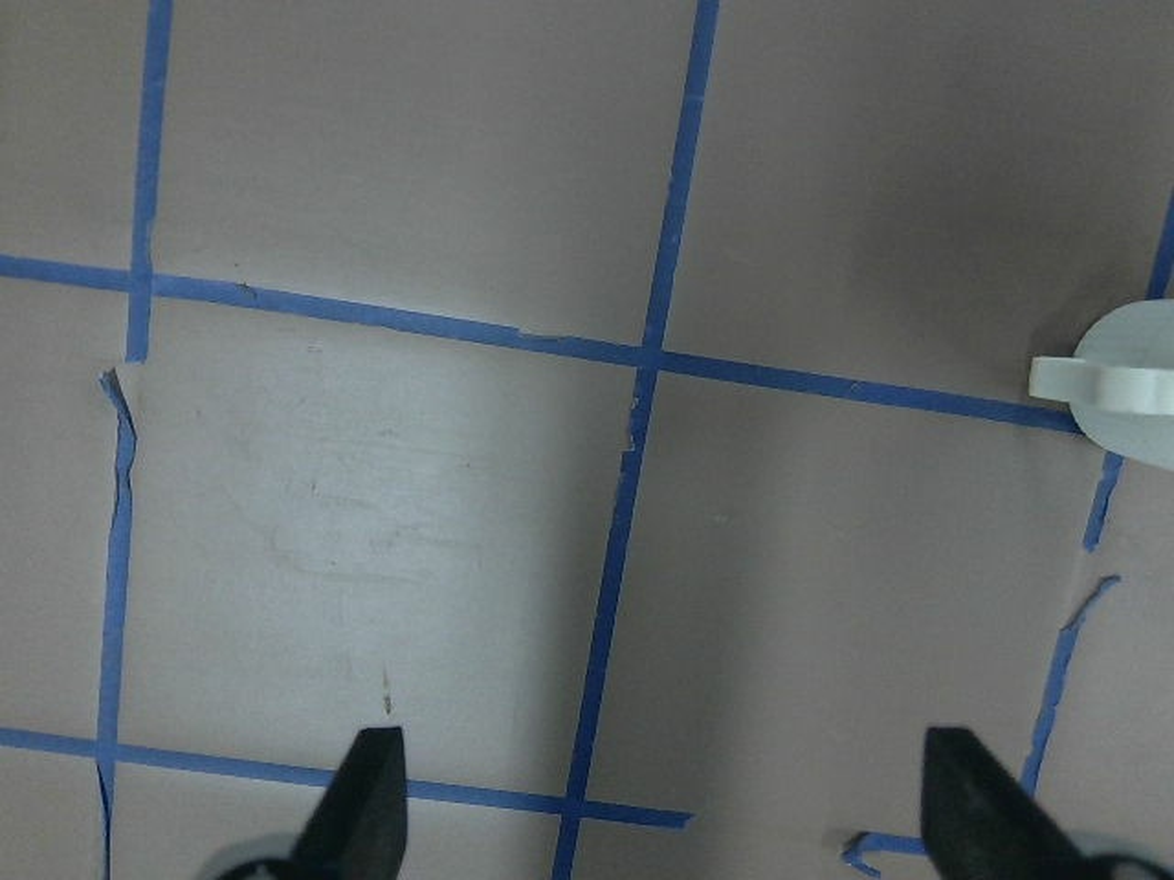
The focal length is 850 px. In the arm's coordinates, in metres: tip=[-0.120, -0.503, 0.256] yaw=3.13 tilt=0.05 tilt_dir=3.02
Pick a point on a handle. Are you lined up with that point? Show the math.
Handle: at (1074, 380)
Spot straight below the gripper: (595, 497)
Gap right in the image ≈ 0.207 m
Gap up in the image ≈ 0.054 m
Image right, in the arm's axes = (cos(yaw), sin(yaw)) = (cos(3.13), sin(3.13)) = (-1.000, 0.012)
Image up, in the arm's axes = (-sin(yaw), cos(yaw)) = (-0.012, -1.000)
Move = gap right × image right + gap up × image up = 0.207 × (-1.000, 0.012) + 0.054 × (-0.012, -1.000) = (-0.208, -0.052) m
Goal = tip + move = (-0.120, -0.503) + (-0.208, -0.052) = (-0.328, -0.555) m
Distance to move = √((-0.208)² + (-0.052)²) = 0.214 m
Lined up (within 0.02 m)? 0.214 ≥ 0.02, so no
